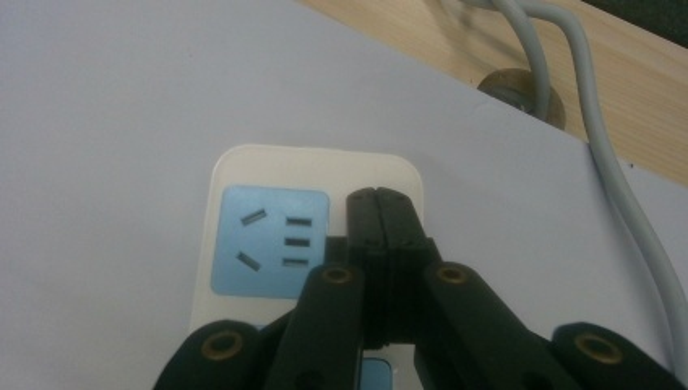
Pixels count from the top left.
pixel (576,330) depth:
6 cm
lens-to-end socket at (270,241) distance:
11 cm
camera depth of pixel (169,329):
13 cm
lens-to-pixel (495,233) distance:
15 cm
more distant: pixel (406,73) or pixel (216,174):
Pixel (406,73)
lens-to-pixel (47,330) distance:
13 cm
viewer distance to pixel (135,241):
14 cm
